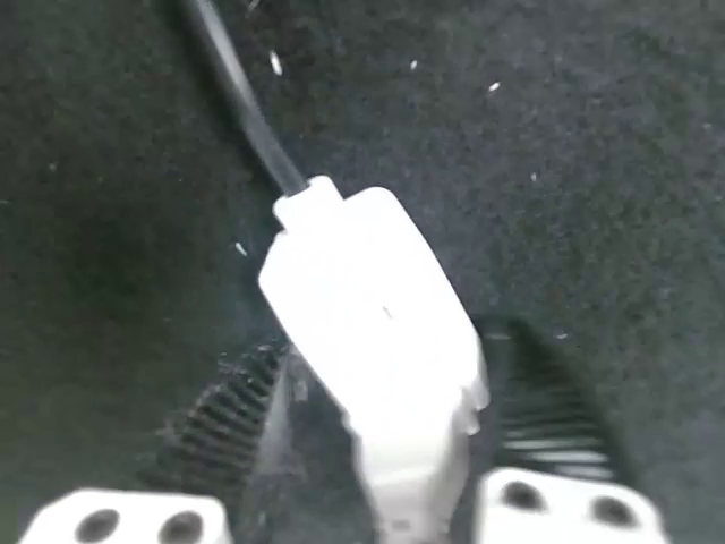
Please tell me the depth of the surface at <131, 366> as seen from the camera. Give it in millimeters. Its depth is about 126 mm.
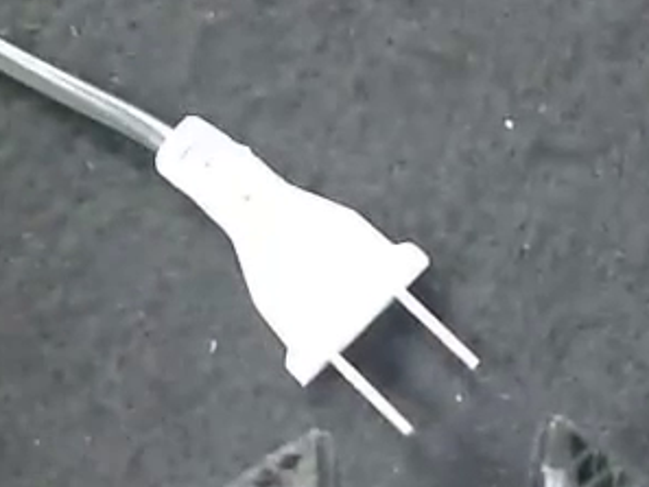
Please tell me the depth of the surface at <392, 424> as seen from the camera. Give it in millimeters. Its depth is about 141 mm.
